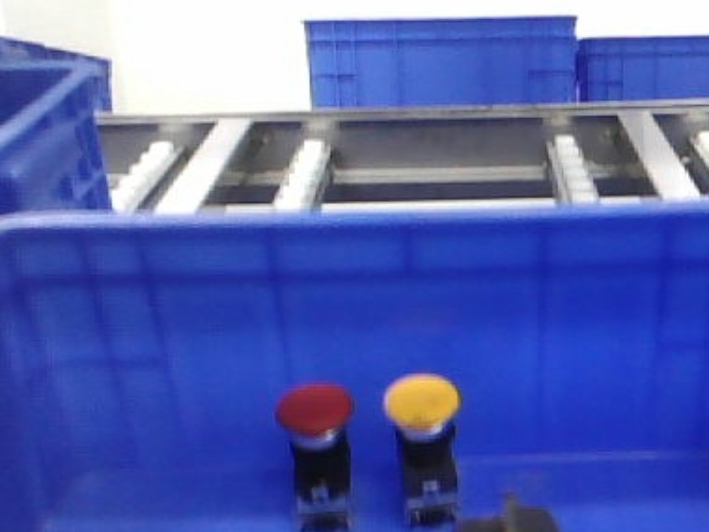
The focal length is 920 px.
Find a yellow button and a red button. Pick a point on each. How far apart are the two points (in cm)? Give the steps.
Yellow button: pixel (420, 400), depth ≈ 46.9 cm
Red button: pixel (312, 409), depth ≈ 46.6 cm
Difference in the image plane ≈ 5.5 cm
Depth difference = 46.9 - 46.6 = 0.3 cm
Distance = √(difference in the image plane² + depth difference²) = √(5.5² + 0.3²) = 5.5 cm
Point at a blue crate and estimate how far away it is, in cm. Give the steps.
Position in the image: (495, 58)
Opposite edges: (311, 64), (574, 59)
Size in pixels = √((574 - 311)² + (64 - 59)²) = 263 px
Real size ≈ 41.6 cm
Depth = focal length · real size / size in pixels = 920 · 41.6 / 263 = 145.5 cm
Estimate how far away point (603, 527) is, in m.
0.497
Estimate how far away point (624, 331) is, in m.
0.503
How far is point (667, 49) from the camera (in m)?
1.812
